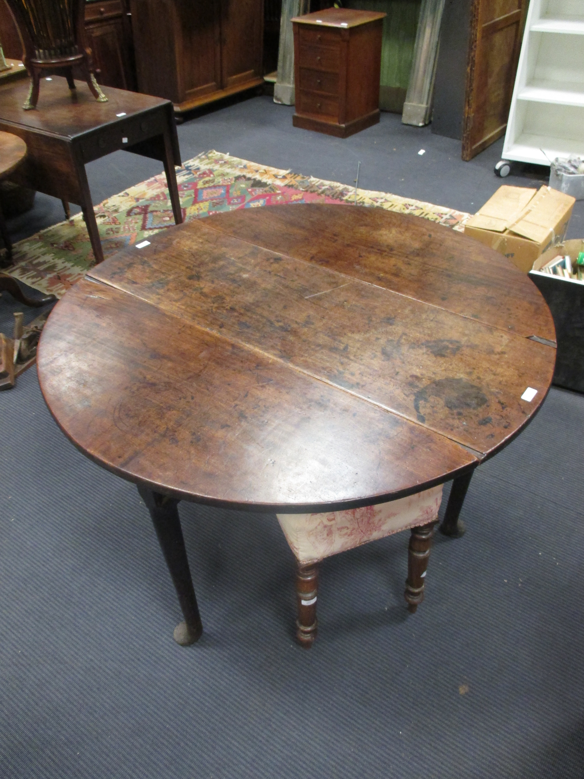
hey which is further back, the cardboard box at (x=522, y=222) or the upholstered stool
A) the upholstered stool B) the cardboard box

B)

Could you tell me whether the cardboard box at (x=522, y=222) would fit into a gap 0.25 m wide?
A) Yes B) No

B)

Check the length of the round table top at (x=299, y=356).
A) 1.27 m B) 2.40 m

A)

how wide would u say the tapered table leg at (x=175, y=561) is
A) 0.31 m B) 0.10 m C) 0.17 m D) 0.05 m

D)

